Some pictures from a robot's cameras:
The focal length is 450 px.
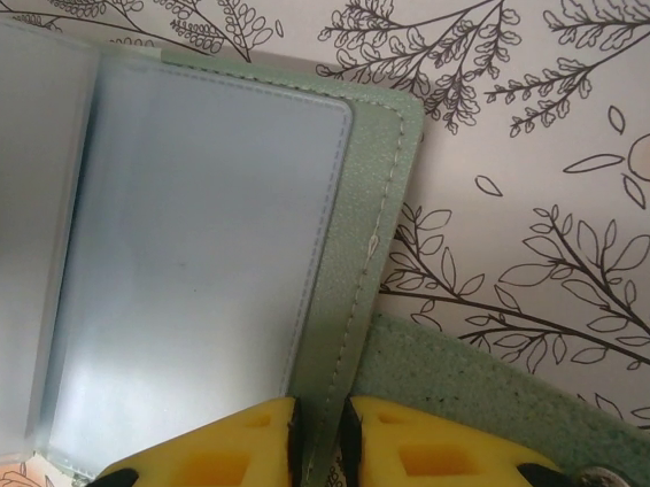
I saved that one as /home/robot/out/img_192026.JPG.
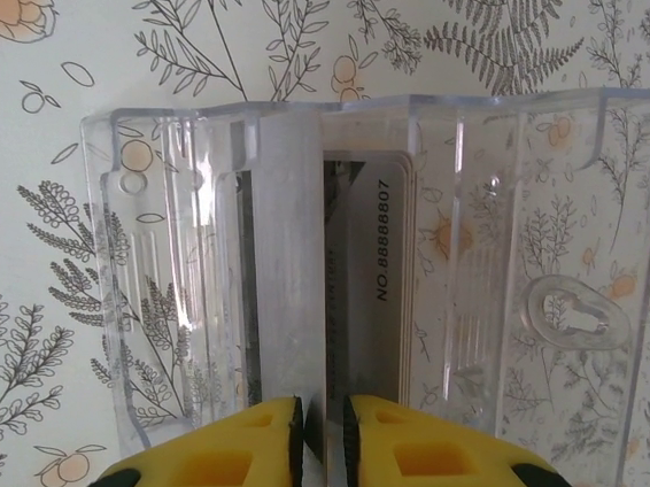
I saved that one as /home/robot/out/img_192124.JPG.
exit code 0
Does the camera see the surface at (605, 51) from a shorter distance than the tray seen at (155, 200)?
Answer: no
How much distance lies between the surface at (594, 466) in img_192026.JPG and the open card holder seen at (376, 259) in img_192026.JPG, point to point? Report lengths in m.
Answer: ~0.054 m
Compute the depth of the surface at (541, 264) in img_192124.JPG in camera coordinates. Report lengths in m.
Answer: ~0.234 m
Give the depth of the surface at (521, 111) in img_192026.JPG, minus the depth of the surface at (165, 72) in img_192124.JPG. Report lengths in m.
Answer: -0.048 m
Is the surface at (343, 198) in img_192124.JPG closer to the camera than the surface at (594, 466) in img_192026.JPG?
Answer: no
